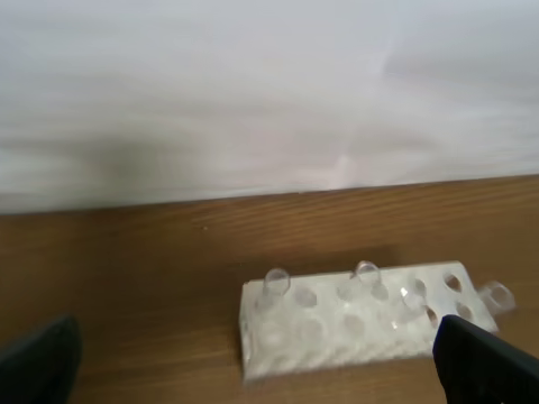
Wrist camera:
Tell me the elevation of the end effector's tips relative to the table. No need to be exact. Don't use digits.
twenty-four centimetres
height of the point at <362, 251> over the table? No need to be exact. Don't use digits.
zero centimetres
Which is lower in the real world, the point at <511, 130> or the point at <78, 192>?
the point at <78, 192>
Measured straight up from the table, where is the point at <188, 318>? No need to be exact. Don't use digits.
zero centimetres
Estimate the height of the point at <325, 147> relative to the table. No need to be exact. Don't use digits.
seven centimetres
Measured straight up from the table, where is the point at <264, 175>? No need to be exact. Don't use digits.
three centimetres
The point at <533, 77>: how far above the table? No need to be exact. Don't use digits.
fifteen centimetres
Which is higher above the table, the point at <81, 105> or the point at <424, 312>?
the point at <81, 105>
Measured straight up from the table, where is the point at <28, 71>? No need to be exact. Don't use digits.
seventeen centimetres
